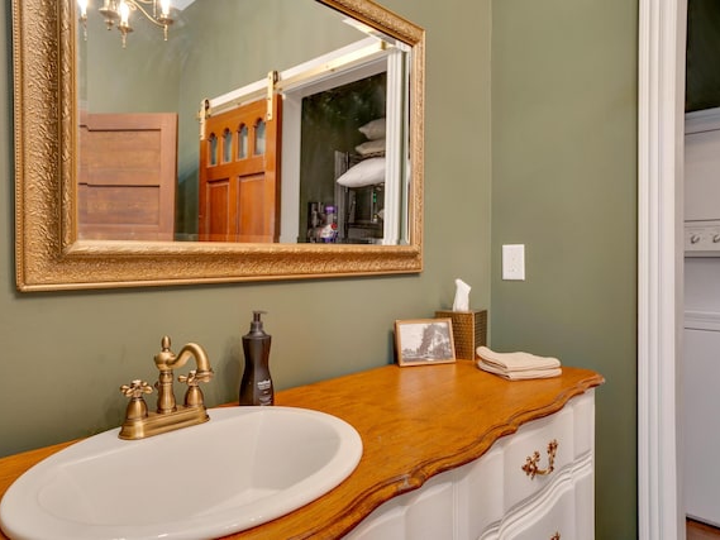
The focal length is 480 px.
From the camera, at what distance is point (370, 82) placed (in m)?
1.39

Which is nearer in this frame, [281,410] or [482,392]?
[281,410]

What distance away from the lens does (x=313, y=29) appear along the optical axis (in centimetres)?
122

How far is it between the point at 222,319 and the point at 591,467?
1.01 metres

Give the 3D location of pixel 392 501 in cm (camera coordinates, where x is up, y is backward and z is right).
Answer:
(-33, -69, 5)

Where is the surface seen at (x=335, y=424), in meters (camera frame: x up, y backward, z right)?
(-0.27, -0.85, -0.04)

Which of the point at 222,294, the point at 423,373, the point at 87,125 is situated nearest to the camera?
the point at 87,125

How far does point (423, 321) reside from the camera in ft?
4.67

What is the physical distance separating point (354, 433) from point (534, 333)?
106 centimetres

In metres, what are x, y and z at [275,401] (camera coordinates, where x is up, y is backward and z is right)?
(-0.28, -1.03, -0.18)

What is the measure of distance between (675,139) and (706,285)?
1737 mm

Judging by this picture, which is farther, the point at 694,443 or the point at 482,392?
the point at 694,443

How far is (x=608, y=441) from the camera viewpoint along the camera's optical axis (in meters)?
1.50

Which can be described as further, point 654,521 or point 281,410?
point 654,521

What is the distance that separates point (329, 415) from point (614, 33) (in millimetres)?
1436

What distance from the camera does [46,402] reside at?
0.82m

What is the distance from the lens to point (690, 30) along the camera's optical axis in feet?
7.50

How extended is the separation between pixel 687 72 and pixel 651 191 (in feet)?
5.27

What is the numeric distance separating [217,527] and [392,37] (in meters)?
1.32

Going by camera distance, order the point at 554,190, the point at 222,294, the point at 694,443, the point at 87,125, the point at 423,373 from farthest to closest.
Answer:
the point at 694,443 > the point at 554,190 > the point at 423,373 > the point at 222,294 > the point at 87,125

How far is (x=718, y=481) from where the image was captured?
2.23 meters

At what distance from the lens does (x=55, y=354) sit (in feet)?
2.71

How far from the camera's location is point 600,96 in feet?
4.98
